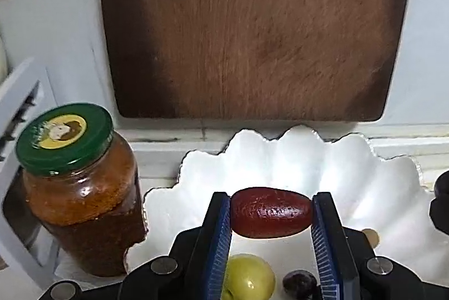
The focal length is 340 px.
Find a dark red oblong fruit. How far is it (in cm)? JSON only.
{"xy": [261, 212], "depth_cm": 11.3}
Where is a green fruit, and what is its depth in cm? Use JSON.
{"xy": [248, 285], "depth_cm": 23.5}
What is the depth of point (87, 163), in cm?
21.2
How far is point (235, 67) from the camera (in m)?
0.30
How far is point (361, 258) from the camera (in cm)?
8.4
